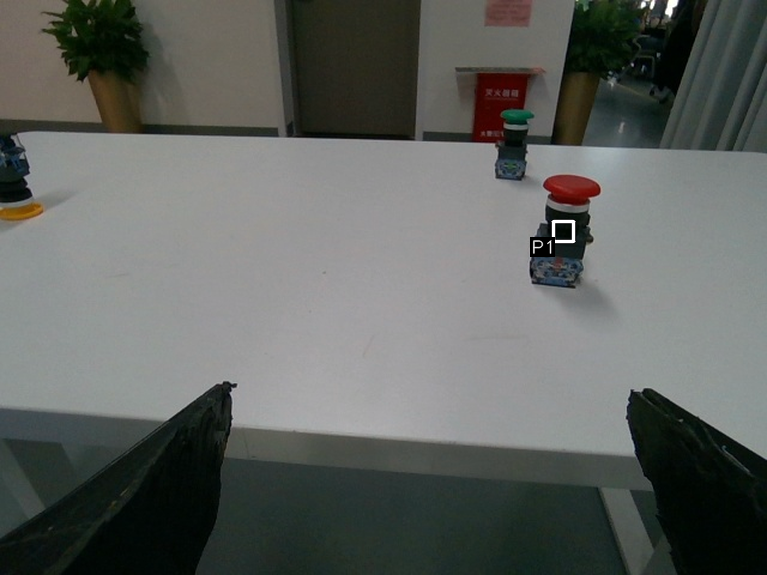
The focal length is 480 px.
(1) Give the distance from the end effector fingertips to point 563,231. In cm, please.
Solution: Around 26.8 centimeters, I'd say.
